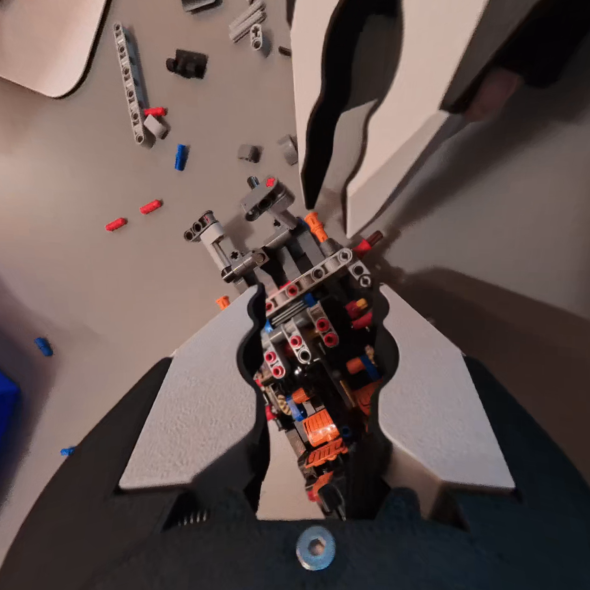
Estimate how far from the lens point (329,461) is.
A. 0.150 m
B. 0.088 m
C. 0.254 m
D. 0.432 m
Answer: A. 0.150 m
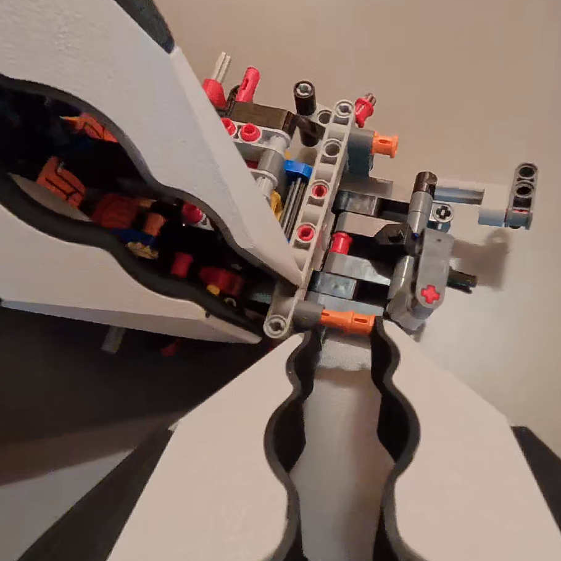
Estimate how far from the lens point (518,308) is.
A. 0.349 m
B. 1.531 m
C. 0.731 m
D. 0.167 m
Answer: D. 0.167 m
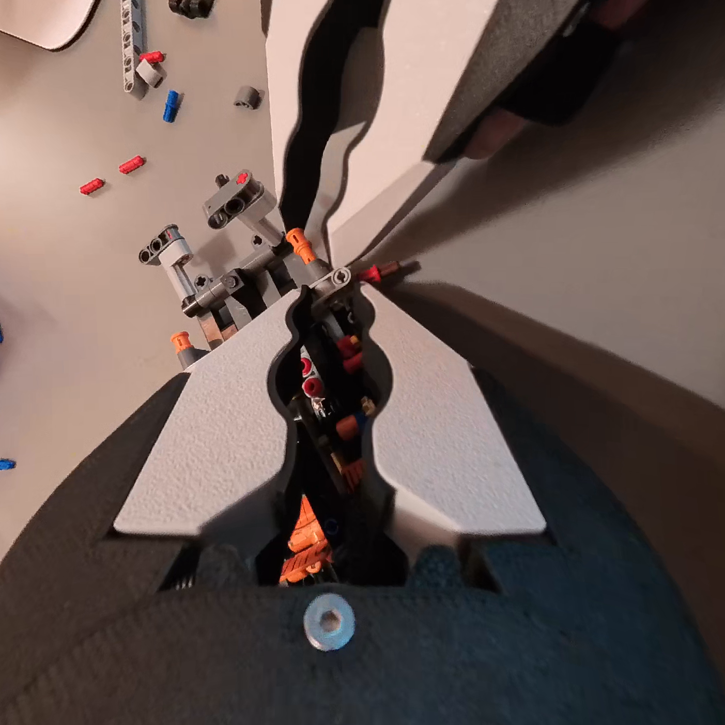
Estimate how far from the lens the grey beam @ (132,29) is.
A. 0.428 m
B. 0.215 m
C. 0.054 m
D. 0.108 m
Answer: B. 0.215 m
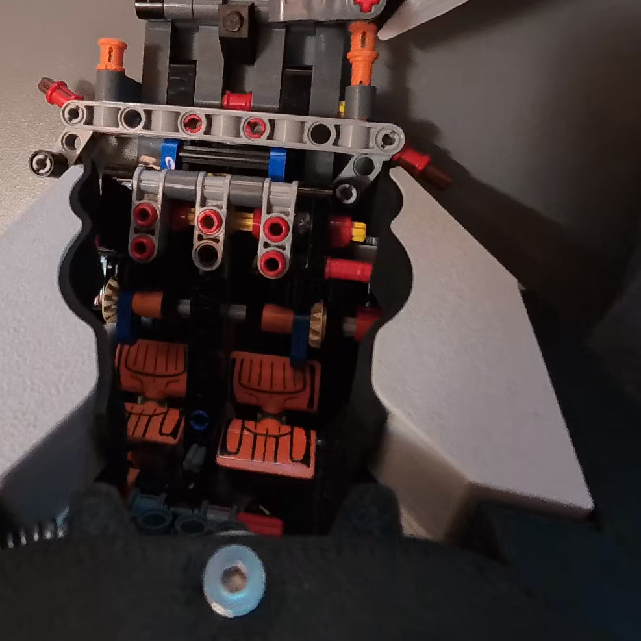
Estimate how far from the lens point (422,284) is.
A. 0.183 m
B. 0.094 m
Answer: B. 0.094 m
